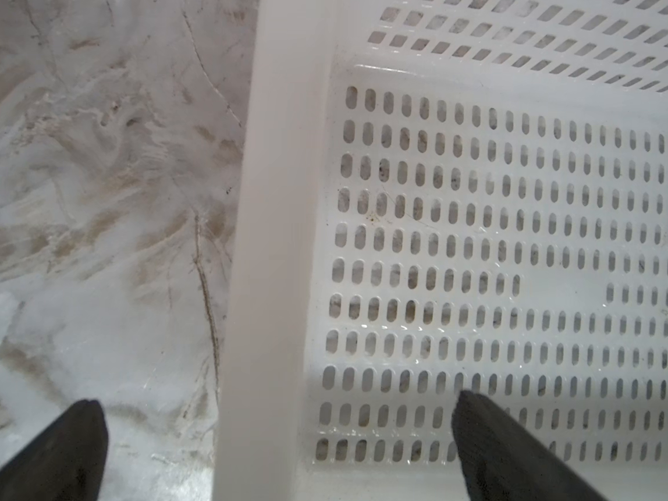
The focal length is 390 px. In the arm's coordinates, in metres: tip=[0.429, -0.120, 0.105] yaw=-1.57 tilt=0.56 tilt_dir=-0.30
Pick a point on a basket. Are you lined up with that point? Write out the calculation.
Basket: pixel (545, 150)
Going straight down, the gripper lands at: (282, 414)
Gap right in the image ≈ 0.151 m
Gap up in the image ≈ 0.076 m
Image right, in the arm's axes = (cos(yaw), sin(yaw)) = (cos(-1.57), sin(-1.57)) = (0.001, -1.000)
Image up, in the arm's axes = (-sin(yaw), cos(yaw)) = (1.000, 0.001)
Move = gap right × image right + gap up × image up = 0.151 × (0.001, -1.000) + 0.076 × (1.000, 0.001) = (0.076, -0.151) m
Target = tip + move = (0.429, -0.120) + (0.076, -0.151) = (0.505, -0.271) m
Distance to move = √(0.076² + (-0.151)²) = 0.169 m
Lined up (within 0.02 m)? 0.169 ≥ 0.02, so no
